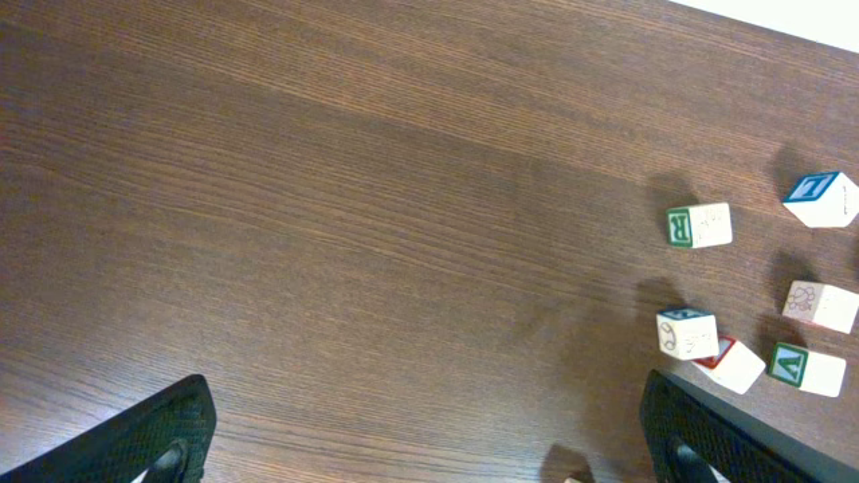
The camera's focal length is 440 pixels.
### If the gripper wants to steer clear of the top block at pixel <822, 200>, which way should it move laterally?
Left

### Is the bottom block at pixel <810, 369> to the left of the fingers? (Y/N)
N

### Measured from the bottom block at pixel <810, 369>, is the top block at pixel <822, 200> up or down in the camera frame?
Up

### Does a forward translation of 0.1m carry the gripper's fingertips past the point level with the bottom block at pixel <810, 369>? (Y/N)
N

